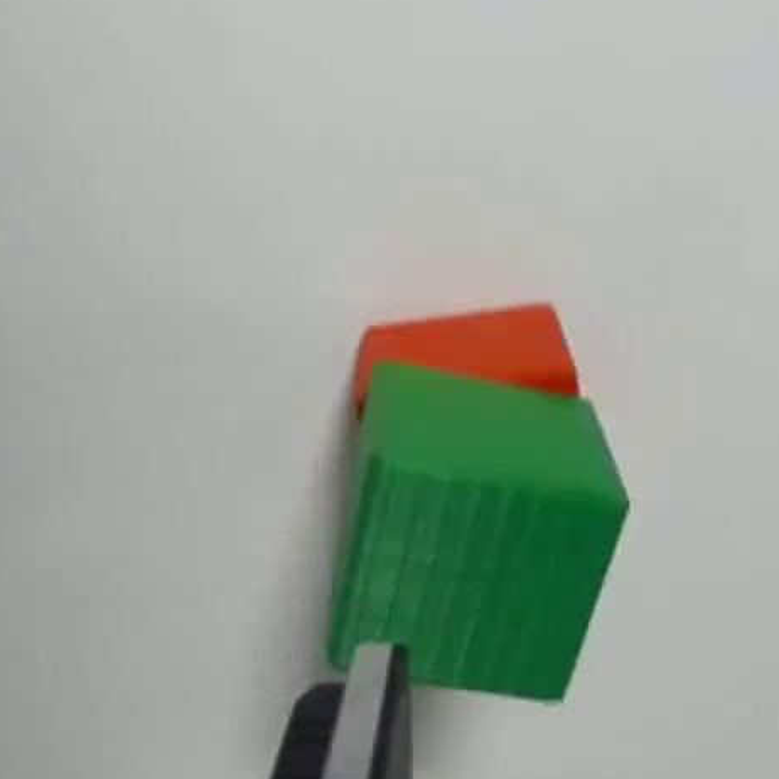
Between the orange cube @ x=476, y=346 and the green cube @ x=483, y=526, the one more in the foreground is the green cube.
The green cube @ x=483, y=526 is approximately 0.049 m in width.
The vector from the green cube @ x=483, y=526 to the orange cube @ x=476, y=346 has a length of 0.074 m.
